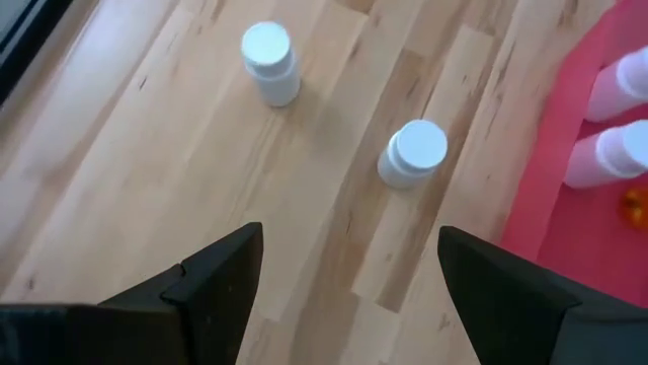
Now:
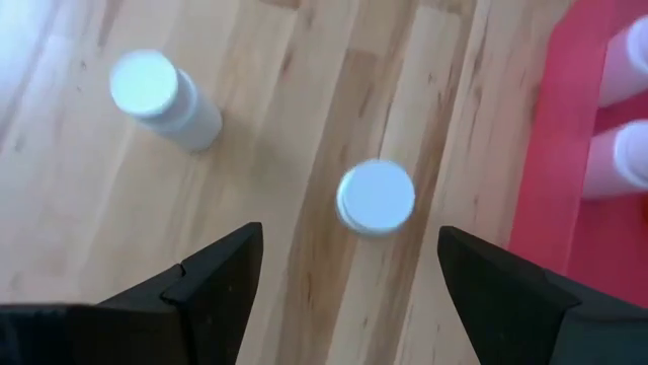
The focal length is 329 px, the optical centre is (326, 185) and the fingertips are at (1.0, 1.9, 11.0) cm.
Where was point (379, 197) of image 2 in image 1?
[423, 144]
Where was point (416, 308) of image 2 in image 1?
[429, 251]
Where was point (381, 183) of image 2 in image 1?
[425, 136]
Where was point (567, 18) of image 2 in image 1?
[575, 50]
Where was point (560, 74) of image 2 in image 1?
[563, 92]
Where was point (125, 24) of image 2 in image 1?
[234, 6]
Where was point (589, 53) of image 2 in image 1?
[584, 80]
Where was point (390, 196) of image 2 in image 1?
[431, 145]
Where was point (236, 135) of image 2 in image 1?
[308, 99]
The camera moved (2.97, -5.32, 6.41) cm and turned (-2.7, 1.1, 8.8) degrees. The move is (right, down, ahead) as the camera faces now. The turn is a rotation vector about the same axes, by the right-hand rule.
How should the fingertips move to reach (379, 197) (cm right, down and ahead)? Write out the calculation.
Same point in image 1: (423, 144)
Lens distortion: small
With the camera's turn undone = (423, 144) rotated by (2.7, -1.1, -8.8) degrees = (408, 115)
Parallax in y = 115 − 197 = -82 px
Pixels from centre = 115 − 185 = -70 px
Depth = (focal length × move down − pixels from centre × move ahead) / parallax = (329 × (-5.32) − (-70) × 6.41) / (-82) = (-1750.28 − (-448.7)) / (-82) = -1301.58 / (-82) = 15.9 cm
Right of the camera = (x − centre x) × depth / focal length = (379 − 326) × 15.9 / 329 = 2.6 cm
Down from the camera = (y − centre y) × depth / focal length = (197 − 185) × 15.9 / 329 = 0.6 cm
Offset = (right, down, depth) − fingertips = (2.6, 0.6, 15.9) − (1.0, 1.9, 11.0) = (1.6, -1.3, 4.9) cm
Is that point where the fingertips would close? no
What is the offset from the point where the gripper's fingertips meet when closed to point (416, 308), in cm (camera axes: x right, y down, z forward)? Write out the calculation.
Same point in image 1: (429, 251)
Lens distortion: small
With the camera's turn undone = (429, 251) rotated by (2.7, -1.1, -8.8) degrees = (429, 219)
Parallax in y = 219 − 308 = -89 px
Pixels from centre = 219 − 185 = 34 px
Depth = (focal length × move down − pixels from centre × move ahead) / parallax = (329 × (-5.32) − 34 × 6.41) / (-89) = (-1750.28 − 217.94) / (-89) = -1968.22 / (-89) = 22.1 cm
Right of the camera = (x − centre x) × depth / focal length = (416 − 326) × 22.1 / 329 = 6.0 cm
Down from the camera = (y − centre y) × depth / focal length = (308 − 185) × 22.1 / 329 = 8.3 cm
Offset = (right, down, depth) − fingertips = (6.0, 8.3, 22.1) − (1.0, 1.9, 11.0) = (5.0, 6.4, 11.1) cm
Is that point where the fingertips would close? no
